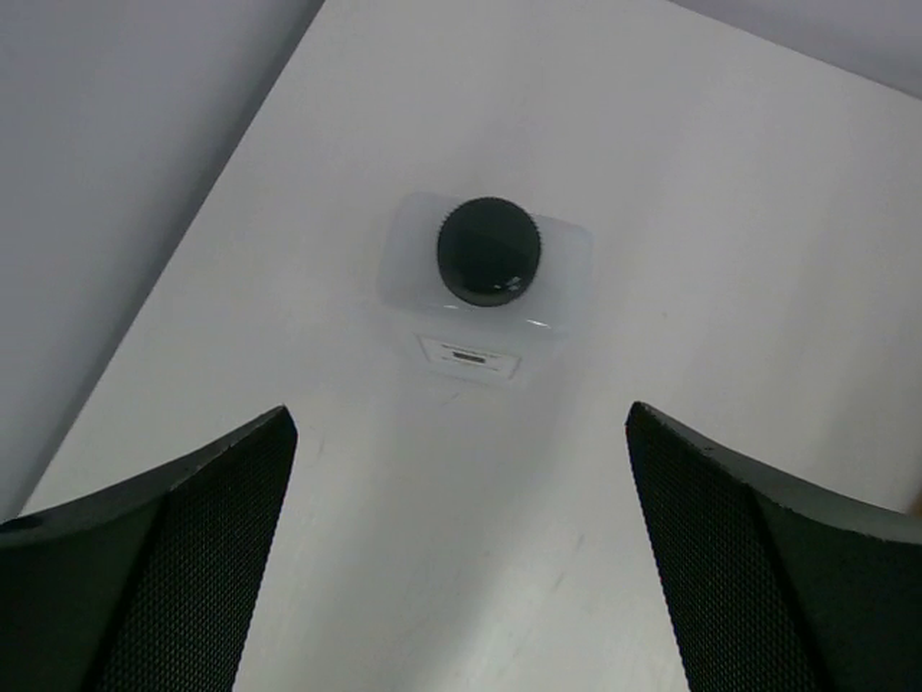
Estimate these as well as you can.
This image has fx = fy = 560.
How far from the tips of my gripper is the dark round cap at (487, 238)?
2.5 in

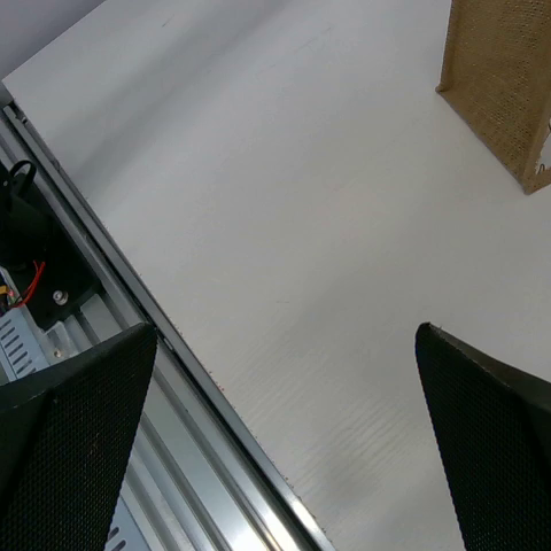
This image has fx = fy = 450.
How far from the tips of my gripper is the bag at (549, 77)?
10.1 in

